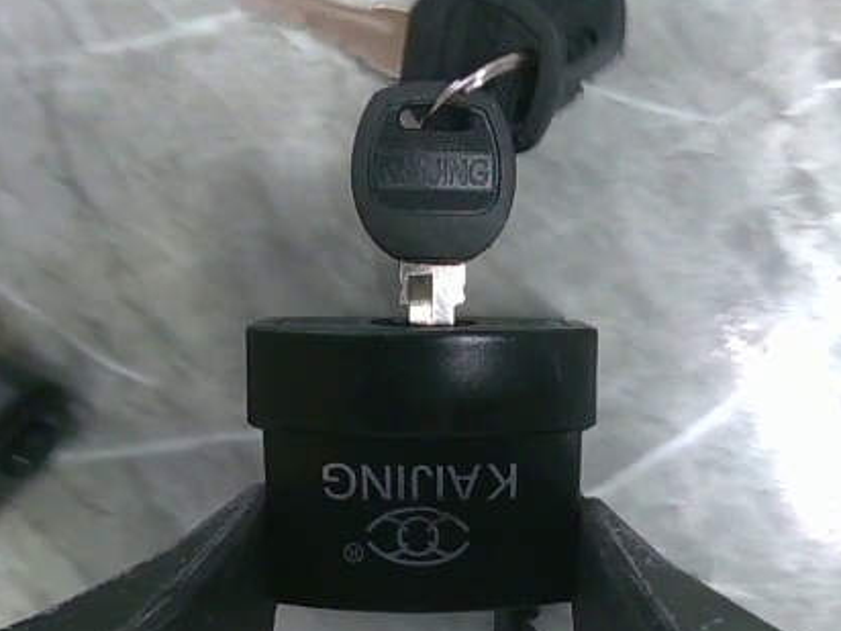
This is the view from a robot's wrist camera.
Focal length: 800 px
### hand lined up w/ the key at pixel (431, 170) to within 0.025m?
no

### What's the range from the camera to the key at pixel (431, 170) (m)? Just the number.
0.124

